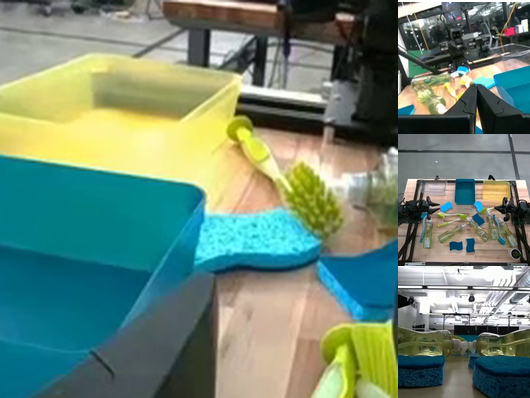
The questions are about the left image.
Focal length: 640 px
### What's the camera depth reading for the point at (x=128, y=220), in centimetres?
~41.0cm

### Kindly provide the distance between the point at (x=77, y=226) and the point at (x=128, y=220). [centimetres]
~3.6cm

### What distance is the point at (x=385, y=392) from the camera at, in centimetres?
~31.5cm

